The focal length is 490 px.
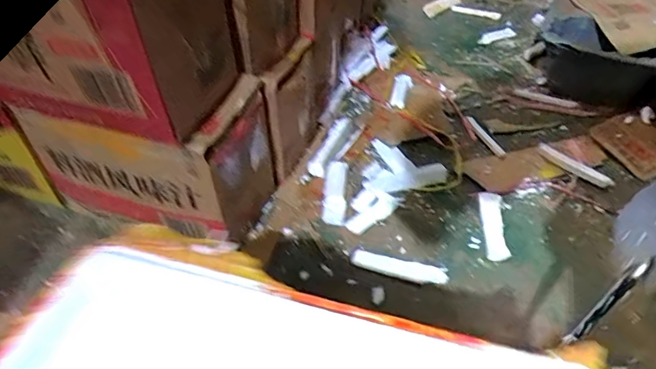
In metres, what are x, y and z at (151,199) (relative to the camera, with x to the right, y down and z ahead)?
(-0.248, 0.022, 0.698)

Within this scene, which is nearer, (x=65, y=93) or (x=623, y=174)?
(x=65, y=93)

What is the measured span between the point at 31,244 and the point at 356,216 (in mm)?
536

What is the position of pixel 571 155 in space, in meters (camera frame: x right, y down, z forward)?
(0.465, -0.056, 0.939)

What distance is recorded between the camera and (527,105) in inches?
41.74

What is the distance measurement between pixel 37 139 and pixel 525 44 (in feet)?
3.51

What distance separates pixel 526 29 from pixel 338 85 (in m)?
0.57

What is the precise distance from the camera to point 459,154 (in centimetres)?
93.5

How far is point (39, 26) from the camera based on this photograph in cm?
50.8

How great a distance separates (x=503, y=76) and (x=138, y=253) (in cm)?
96.9

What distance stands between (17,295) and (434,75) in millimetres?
895

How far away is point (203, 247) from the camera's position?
400mm

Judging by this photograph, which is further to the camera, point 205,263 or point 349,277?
point 349,277

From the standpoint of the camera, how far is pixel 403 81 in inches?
42.22

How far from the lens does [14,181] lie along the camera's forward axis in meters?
0.84

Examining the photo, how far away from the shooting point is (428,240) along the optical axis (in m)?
0.79

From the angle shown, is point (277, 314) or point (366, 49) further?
point (366, 49)

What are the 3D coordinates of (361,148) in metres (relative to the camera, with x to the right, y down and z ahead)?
(0.062, -0.067, 0.921)

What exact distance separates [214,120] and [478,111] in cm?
61.8

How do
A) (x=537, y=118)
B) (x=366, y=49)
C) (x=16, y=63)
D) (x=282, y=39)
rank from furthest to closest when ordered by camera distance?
(x=366, y=49) → (x=537, y=118) → (x=282, y=39) → (x=16, y=63)

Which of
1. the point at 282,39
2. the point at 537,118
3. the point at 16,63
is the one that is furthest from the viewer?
the point at 537,118

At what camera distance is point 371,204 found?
83.2cm

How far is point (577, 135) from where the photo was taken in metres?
0.98
